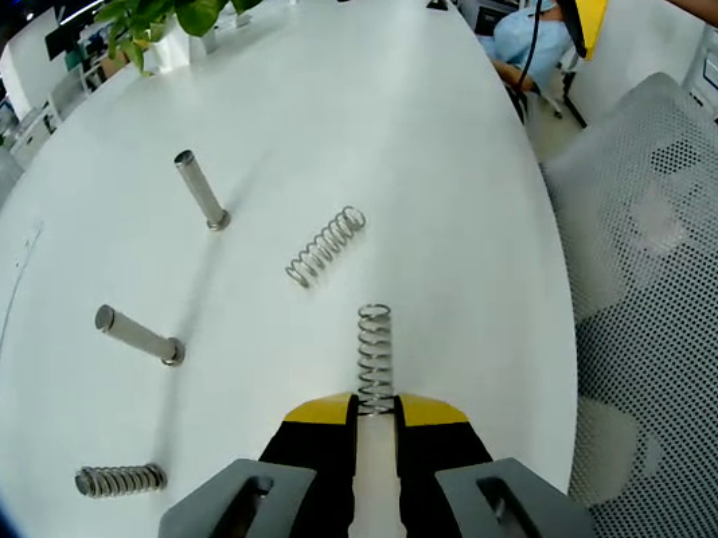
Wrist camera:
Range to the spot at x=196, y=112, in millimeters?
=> About 252mm.
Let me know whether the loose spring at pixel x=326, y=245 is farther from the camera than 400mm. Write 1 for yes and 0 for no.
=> 0
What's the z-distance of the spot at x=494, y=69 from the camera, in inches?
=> About 12.7in.
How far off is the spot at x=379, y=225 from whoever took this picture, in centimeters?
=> About 16.7cm.
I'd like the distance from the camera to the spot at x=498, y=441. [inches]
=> About 4.2in.
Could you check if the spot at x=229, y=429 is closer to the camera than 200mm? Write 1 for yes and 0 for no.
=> 1
